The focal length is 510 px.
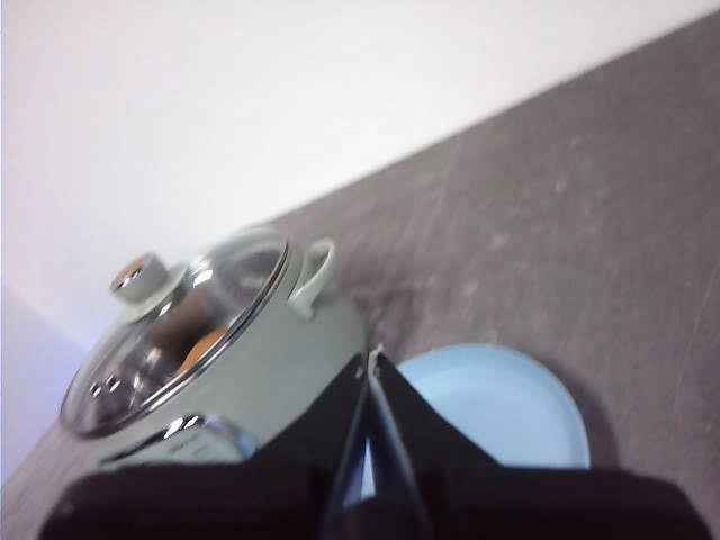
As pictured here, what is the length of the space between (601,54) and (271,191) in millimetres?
584

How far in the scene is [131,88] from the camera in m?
0.863

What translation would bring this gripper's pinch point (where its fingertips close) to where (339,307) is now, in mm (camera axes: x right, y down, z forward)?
(-25, 8, 299)

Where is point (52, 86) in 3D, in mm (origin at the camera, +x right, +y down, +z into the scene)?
(-553, -319, 889)

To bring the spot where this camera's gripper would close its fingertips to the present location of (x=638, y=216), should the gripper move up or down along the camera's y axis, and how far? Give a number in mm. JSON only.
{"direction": "up", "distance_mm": 68}

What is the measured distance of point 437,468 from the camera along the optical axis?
0.072m

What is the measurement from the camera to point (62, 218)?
1093 millimetres

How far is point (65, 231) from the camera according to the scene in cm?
111.7

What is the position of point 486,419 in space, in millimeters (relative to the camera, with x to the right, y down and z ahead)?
(80, 103, 346)

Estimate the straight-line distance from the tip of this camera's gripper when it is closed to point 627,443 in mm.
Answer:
221

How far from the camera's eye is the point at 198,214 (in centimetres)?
103.0

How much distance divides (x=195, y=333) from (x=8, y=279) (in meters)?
0.801

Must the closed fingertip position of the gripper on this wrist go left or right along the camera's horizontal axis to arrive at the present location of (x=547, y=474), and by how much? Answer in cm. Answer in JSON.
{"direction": "right", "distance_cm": 2.0}

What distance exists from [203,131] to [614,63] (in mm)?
652

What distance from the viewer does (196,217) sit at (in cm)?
103.8

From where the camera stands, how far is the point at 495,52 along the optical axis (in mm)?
702

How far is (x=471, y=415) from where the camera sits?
1.161 ft

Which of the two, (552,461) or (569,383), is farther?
(569,383)

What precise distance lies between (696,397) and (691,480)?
50 mm

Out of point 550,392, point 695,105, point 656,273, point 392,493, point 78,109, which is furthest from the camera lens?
point 78,109

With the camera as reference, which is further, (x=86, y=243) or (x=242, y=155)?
(x=86, y=243)

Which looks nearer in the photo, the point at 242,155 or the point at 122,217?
the point at 242,155

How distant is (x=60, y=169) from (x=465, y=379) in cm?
96.8

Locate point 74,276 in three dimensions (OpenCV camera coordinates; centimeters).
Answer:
(-68.6, 1.8, 118.9)

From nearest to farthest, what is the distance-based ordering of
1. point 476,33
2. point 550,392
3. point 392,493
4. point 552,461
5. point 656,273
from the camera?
point 392,493 → point 552,461 → point 550,392 → point 656,273 → point 476,33

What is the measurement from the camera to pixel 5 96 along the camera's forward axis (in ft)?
3.013

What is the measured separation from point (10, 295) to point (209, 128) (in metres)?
0.530
